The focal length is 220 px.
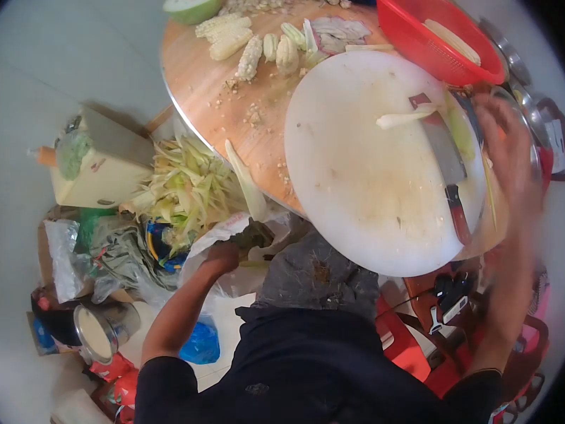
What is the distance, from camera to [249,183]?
34.7 cm

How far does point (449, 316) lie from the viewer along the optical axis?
2.043ft

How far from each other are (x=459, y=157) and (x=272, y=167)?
365mm

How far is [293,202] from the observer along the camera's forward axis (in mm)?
349

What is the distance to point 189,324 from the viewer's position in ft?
1.190

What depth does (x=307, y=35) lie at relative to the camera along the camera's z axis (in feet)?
1.090

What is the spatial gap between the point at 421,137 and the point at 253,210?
0.325 metres

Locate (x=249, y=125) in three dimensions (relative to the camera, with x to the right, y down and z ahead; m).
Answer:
(-0.055, -0.149, 0.352)

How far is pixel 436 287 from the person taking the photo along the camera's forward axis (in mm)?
626

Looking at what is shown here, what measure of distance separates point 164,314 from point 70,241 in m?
0.902

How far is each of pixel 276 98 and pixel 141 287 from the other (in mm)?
943

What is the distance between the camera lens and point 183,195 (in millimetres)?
774

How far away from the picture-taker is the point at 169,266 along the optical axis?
81.5 cm

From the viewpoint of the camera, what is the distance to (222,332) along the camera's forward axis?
1.047m

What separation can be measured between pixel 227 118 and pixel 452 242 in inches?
18.33

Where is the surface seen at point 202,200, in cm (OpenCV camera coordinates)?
(-28.2, -4.3, 73.0)

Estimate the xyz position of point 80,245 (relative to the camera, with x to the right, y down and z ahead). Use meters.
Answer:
(-1.049, 0.173, 0.759)
